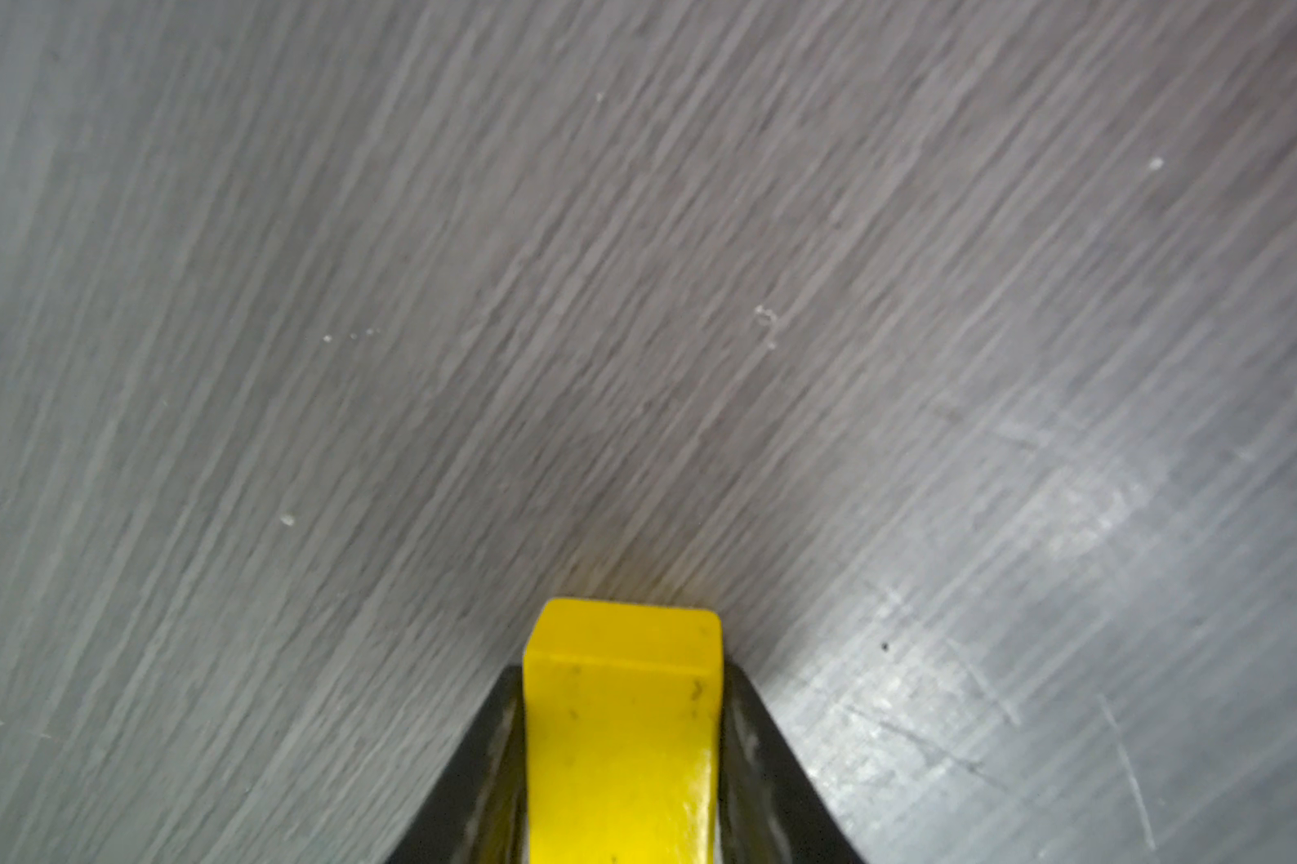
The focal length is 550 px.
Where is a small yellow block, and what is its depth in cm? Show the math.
Location: (623, 668)
Edge pixels: (526, 731), (718, 731)
Size in pixels = 718 - 526 = 192 px
True size ≈ 2.9 cm
Distance from the camera = focal length * true size / size in pixels = 550 * 2.9 / 192 = 8.3 cm
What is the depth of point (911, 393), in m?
0.084
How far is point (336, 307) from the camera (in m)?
0.097
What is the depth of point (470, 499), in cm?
9.9
